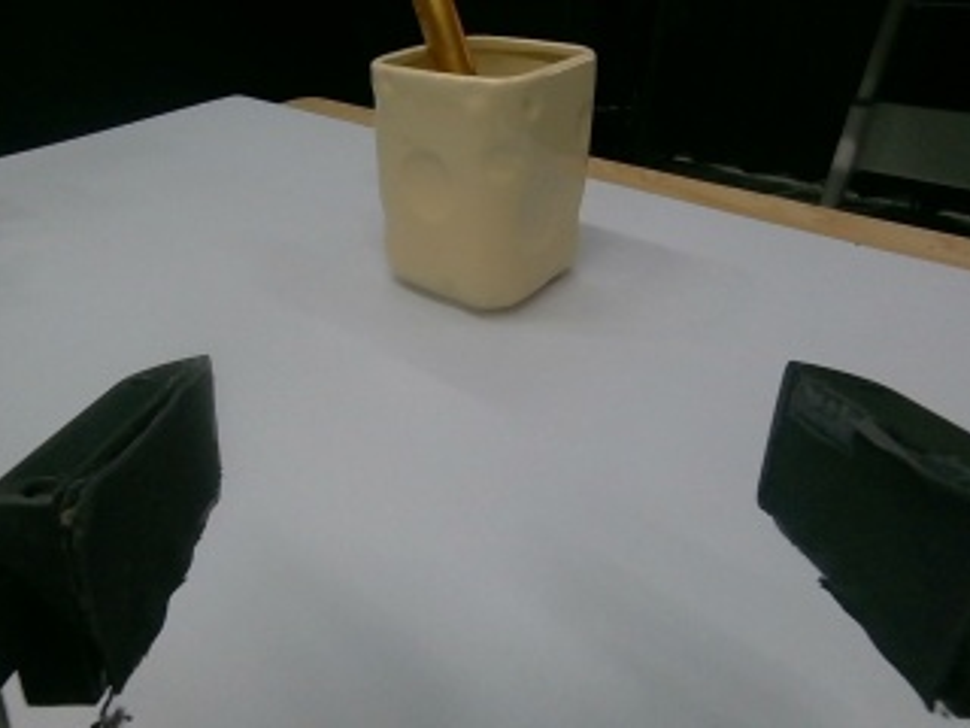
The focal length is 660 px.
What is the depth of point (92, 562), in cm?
6.4
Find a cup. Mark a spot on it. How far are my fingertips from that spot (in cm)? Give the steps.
Where the fingertips would meet: at (475, 401), depth: about 11.2 cm
Cup: at (480, 134), depth: about 26.8 cm
Ahead = object depth - fingertip depth = 26.8 - 11.2 = 15.6 cm
Right of the fingertips: about 1.4 cm
Down from the fingertips: about -9.9 cm
Straight-line distance = sqrt(ahead^2 + right^2 + down^2) = sqrt(15.6^2 + 1.4^2 + (-9.9)^2) = 18.5 cm
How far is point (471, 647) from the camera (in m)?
0.185
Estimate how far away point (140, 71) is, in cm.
90.4
